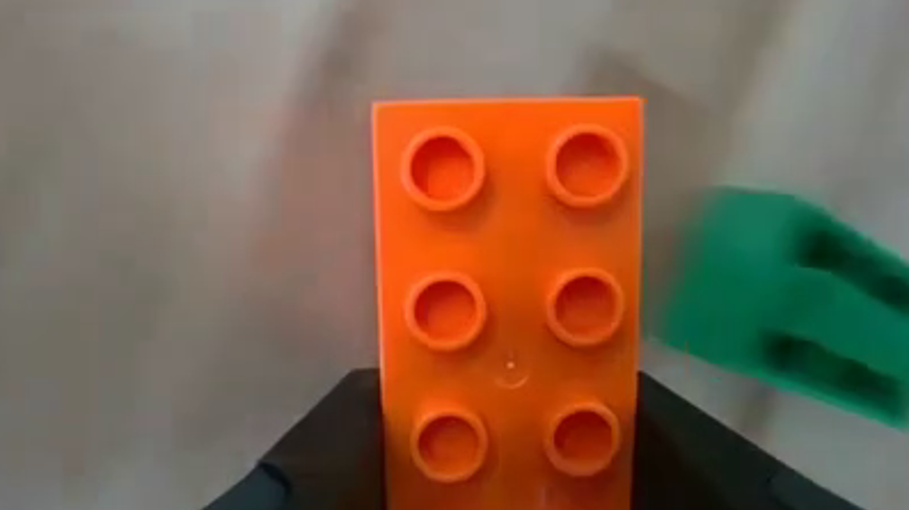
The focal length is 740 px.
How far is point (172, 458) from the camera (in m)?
0.11
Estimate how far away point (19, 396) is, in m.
0.10
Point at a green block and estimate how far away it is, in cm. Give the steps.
Pixel: (802, 307)
Edges: (781, 385), (841, 225)
Span in pixels = sqrt((841 - 781)**2 + (385 - 225)**2) = 171 px
Physical span ~ 3.2 cm
Distance from the camera = focal length * physical span / span in pixels = 740 * 3.2 / 171 = 13.8 cm
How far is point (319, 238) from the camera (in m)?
0.11
